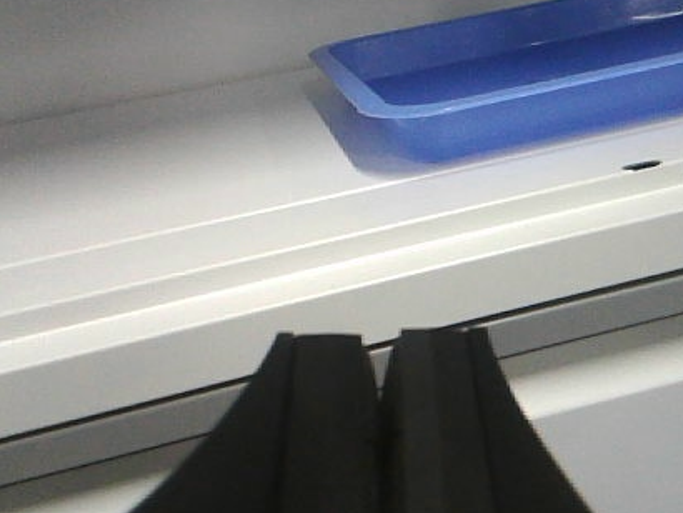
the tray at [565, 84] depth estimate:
0.361 metres
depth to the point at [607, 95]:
0.370 metres
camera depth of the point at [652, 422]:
0.333 metres
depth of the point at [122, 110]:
0.649 metres
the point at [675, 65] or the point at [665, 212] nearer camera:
The point at [665, 212]
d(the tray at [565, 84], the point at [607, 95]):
0.024 metres
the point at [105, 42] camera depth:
0.670 metres
